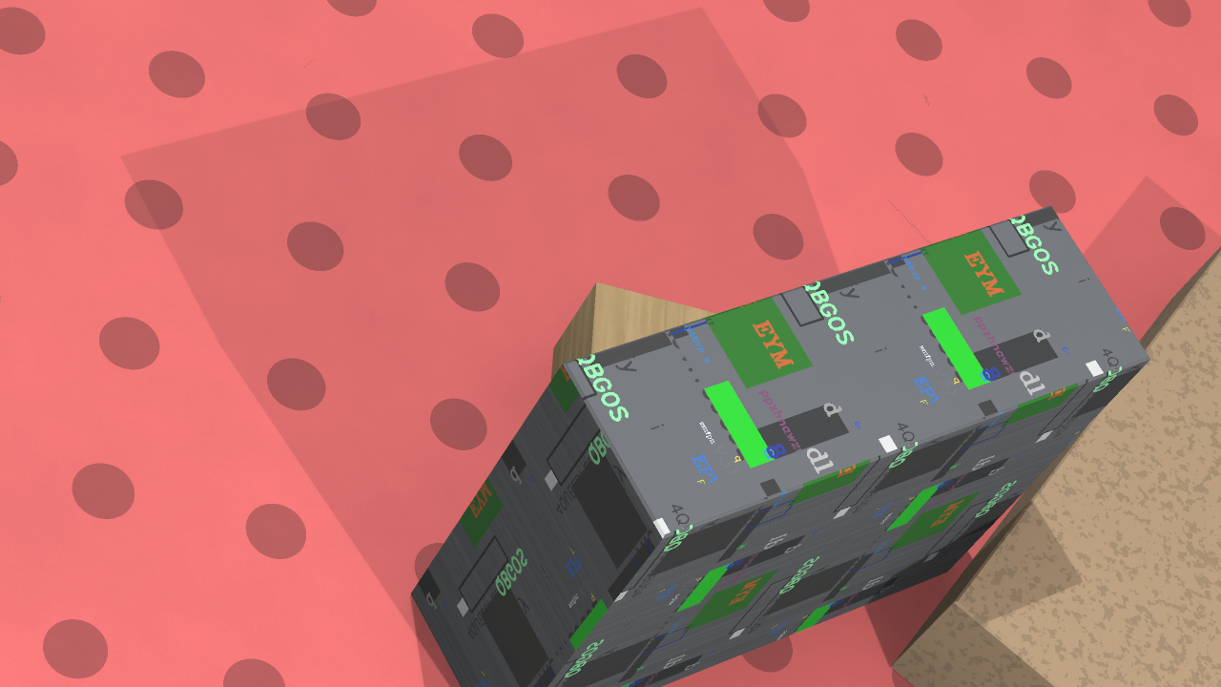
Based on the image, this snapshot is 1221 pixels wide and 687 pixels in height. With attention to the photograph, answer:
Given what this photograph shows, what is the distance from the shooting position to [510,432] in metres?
1.019

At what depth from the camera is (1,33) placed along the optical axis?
103.1 cm

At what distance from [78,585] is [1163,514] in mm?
364

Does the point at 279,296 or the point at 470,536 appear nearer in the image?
the point at 470,536

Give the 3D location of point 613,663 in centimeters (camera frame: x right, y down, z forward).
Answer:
(0.1, 9.7, 93.1)

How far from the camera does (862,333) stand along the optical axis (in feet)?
2.962

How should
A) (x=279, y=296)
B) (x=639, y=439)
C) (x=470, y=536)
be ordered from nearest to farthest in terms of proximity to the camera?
(x=639, y=439) < (x=470, y=536) < (x=279, y=296)

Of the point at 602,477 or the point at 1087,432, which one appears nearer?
the point at 602,477

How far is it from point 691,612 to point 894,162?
278mm

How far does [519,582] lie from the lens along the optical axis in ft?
2.994

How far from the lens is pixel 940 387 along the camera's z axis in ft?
2.960

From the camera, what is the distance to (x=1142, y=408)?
1.056m

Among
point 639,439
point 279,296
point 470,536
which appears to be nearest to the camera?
point 639,439

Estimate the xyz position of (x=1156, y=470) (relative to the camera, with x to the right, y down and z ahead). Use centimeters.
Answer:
(18.6, 4.3, 104.4)

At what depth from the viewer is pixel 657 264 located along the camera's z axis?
1079 mm

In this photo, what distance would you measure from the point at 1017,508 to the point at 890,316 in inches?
6.50

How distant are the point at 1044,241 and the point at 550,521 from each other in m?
0.183

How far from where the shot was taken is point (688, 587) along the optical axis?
0.898 meters

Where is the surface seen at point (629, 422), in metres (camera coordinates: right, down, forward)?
(0.005, 0.022, 0.856)

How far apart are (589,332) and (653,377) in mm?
137

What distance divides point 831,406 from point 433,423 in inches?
6.93

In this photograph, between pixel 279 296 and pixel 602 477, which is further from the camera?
pixel 279 296

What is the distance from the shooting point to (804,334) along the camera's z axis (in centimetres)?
89.5
